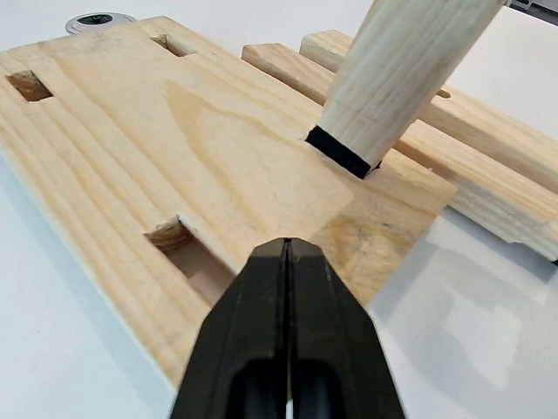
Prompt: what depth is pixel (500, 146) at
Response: around 16.5cm

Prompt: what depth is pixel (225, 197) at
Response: around 11.5cm

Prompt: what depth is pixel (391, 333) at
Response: around 11.5cm

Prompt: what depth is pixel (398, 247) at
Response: around 11.2cm

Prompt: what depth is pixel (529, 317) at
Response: around 12.4cm

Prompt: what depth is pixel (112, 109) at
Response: around 14.1cm

